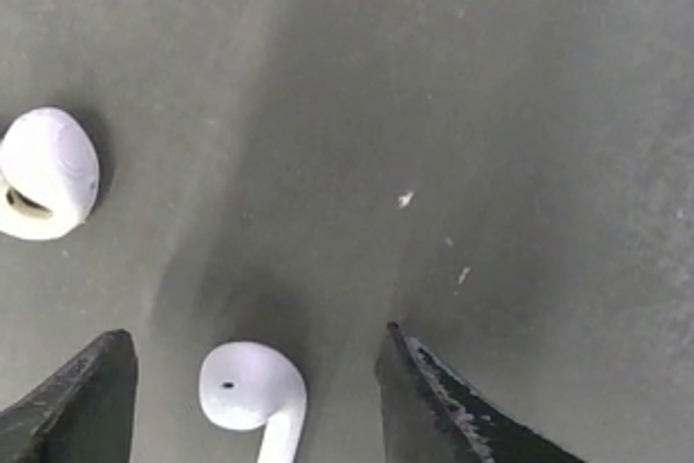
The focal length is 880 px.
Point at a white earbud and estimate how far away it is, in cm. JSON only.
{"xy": [249, 385], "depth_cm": 14.9}
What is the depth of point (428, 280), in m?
0.146
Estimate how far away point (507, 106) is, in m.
0.135
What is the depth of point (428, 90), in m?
0.138
